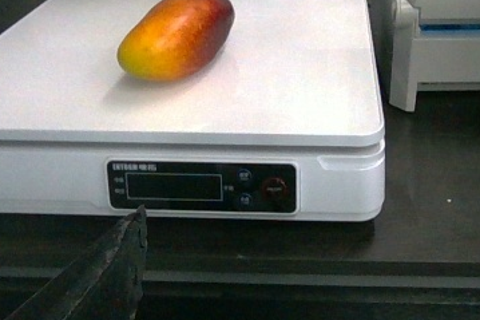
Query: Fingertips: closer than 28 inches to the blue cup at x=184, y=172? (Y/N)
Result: No blue cup in view, so I can't say.
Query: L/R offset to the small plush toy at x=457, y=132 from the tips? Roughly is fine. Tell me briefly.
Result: I can't find the small plush toy in this picture.
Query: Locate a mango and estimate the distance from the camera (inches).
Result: x=177, y=35, 16 inches
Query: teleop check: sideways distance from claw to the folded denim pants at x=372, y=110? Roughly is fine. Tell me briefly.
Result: The camera can't see the folded denim pants from here.
